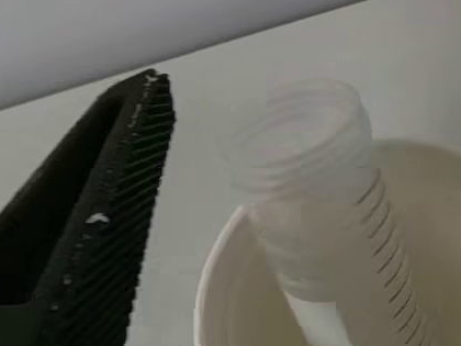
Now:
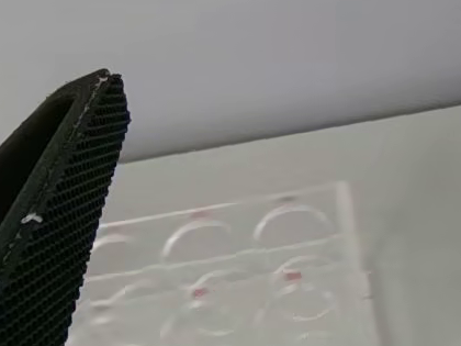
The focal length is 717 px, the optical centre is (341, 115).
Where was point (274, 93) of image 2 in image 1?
out of view
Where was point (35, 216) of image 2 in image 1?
on the gripper
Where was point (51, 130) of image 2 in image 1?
on the gripper
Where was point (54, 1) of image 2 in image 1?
out of view
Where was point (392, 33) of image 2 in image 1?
out of view
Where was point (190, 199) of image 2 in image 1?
out of view
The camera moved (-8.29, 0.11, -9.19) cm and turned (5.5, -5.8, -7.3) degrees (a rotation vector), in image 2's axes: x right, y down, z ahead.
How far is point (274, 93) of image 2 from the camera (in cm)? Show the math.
Match in image 1: out of view, so can't triangulate
Depth ~ 41.2 cm
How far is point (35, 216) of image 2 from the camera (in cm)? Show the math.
Match in image 1: it moves with the camera, so can't triangulate
Depth ~ 9.2 cm
